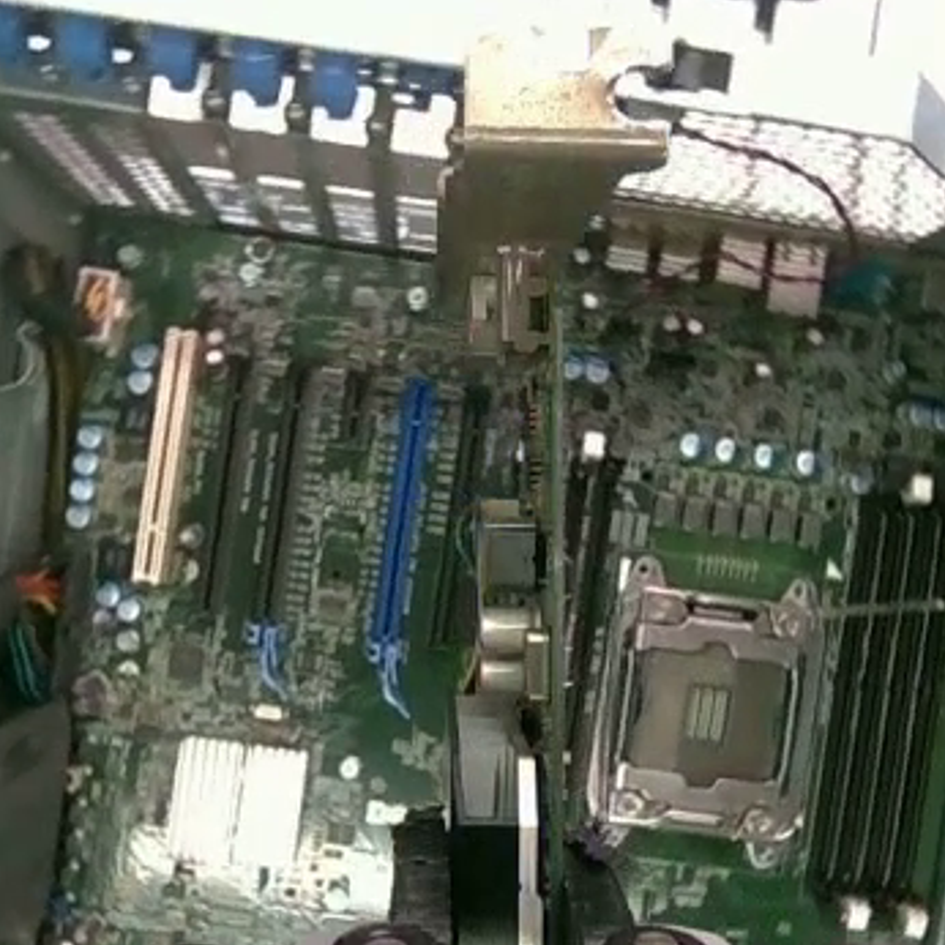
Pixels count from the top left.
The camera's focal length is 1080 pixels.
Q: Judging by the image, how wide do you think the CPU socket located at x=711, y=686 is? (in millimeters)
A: 77
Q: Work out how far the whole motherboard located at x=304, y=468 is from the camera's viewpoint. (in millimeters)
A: 372
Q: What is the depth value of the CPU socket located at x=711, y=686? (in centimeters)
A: 37.5
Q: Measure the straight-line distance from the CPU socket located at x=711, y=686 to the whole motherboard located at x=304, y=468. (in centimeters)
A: 16.0
